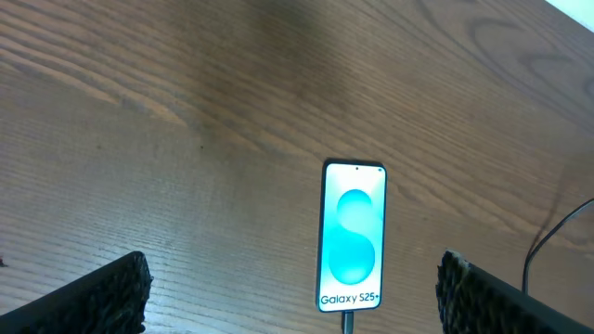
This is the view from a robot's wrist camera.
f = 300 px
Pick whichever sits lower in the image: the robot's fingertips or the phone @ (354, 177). In the image, the robot's fingertips appear lower than the phone @ (354, 177).
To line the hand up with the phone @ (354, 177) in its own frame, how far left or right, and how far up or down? Move 5.9 cm right and 8.0 cm down.
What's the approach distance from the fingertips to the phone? Estimated 21.5 cm.
